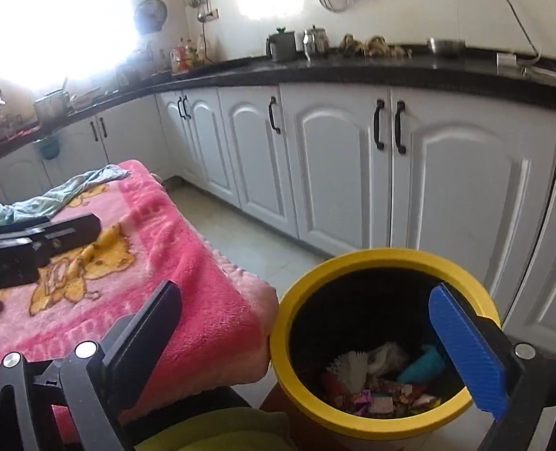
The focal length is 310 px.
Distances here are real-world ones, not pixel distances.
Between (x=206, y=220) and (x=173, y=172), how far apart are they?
0.612m

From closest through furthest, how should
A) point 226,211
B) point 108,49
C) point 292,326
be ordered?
point 292,326, point 226,211, point 108,49

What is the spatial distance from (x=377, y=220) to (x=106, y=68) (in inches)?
88.11

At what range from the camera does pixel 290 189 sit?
3.608ft

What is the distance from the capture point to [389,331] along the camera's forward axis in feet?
1.553

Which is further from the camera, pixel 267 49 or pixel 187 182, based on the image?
pixel 187 182

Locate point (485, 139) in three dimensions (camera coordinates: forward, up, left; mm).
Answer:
(492, 165, -410)

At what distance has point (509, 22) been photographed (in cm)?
63.4

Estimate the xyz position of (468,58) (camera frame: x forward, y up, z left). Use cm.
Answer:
(75.9, 54.8, -62.5)

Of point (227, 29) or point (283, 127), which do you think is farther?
point (227, 29)

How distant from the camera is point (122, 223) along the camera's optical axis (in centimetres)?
50.1

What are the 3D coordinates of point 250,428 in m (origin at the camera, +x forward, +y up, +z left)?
(0.289, -0.228, 0.036)

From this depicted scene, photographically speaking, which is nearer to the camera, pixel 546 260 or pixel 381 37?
pixel 546 260

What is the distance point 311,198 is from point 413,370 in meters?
0.711

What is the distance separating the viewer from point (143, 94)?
67.13 inches

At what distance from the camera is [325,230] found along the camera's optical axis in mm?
1064

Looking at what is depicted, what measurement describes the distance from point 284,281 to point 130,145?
1.342 m

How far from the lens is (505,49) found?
2.299ft

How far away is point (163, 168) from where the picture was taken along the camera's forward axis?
1.974 meters

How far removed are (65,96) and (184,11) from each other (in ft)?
4.253

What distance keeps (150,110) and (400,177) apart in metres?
1.673

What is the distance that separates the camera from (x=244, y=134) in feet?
3.824

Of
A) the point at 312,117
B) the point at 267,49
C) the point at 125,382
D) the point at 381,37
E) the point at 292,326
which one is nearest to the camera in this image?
the point at 125,382
